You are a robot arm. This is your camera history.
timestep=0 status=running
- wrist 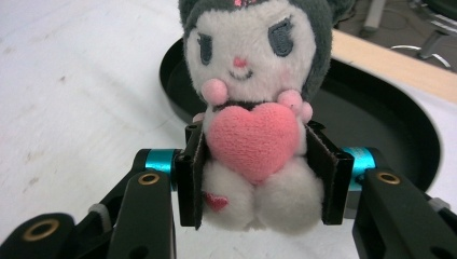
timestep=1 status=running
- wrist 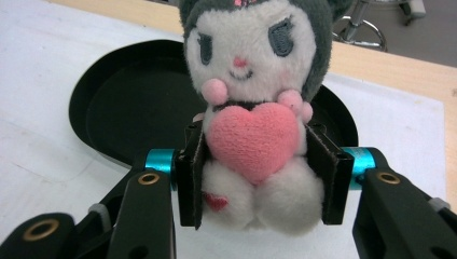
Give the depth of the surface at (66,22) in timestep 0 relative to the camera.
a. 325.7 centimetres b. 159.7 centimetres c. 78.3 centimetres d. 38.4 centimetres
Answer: d. 38.4 centimetres
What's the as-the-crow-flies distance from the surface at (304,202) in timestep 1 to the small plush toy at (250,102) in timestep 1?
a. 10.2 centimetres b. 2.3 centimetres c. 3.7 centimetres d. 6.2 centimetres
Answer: c. 3.7 centimetres
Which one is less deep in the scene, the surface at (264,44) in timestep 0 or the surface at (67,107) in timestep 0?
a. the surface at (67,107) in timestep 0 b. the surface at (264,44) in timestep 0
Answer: b. the surface at (264,44) in timestep 0
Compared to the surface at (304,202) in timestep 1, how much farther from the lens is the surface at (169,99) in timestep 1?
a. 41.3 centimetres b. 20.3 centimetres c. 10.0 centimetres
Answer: b. 20.3 centimetres
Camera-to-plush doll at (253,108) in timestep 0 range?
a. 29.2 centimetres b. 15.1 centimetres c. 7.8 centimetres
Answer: c. 7.8 centimetres
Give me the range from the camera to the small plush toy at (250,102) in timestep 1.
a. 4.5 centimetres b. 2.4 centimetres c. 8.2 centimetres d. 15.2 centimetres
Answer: c. 8.2 centimetres
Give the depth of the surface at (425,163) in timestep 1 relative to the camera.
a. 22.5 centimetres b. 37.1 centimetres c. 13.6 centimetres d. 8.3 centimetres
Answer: a. 22.5 centimetres
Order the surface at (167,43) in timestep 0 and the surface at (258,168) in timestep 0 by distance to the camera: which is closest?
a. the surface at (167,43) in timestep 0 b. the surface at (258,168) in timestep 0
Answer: b. the surface at (258,168) in timestep 0
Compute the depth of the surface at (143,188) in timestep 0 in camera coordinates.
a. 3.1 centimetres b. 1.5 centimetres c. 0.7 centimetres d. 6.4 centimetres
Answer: d. 6.4 centimetres
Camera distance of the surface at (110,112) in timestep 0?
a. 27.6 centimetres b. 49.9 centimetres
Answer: a. 27.6 centimetres
